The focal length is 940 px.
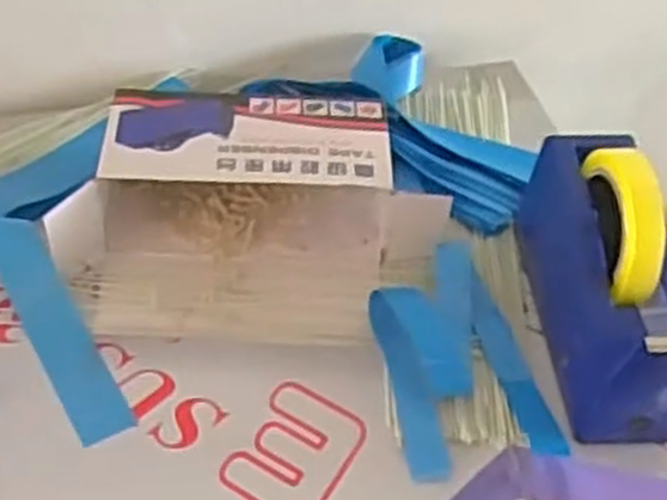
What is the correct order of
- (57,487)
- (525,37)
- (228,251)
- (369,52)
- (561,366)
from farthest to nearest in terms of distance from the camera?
1. (525,37)
2. (369,52)
3. (228,251)
4. (561,366)
5. (57,487)

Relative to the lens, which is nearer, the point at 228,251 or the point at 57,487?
the point at 57,487

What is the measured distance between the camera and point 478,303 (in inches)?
26.56

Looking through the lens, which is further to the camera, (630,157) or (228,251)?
(228,251)

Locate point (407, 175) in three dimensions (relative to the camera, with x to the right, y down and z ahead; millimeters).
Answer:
(58, -59, 756)

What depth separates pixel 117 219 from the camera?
716mm

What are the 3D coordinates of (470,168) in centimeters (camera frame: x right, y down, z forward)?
(11.0, -6.6, 77.8)

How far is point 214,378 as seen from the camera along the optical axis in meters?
0.633

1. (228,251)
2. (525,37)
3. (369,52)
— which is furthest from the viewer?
(525,37)

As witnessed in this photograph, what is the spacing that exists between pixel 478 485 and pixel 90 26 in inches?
22.11

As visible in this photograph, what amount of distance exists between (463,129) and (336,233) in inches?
6.74

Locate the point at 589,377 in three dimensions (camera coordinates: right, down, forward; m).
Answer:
(0.162, 0.081, 0.610)

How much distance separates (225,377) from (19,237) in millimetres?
177

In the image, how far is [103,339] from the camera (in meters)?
0.644

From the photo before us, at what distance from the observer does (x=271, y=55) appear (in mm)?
891

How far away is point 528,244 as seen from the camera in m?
0.709

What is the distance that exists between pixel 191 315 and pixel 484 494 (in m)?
0.234

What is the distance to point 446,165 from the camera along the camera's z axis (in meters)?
0.770

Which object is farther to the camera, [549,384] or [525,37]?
[525,37]

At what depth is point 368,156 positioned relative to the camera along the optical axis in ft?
2.236

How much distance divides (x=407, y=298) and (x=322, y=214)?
0.394ft

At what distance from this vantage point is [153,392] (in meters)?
0.621

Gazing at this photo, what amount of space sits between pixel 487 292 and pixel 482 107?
22.4cm
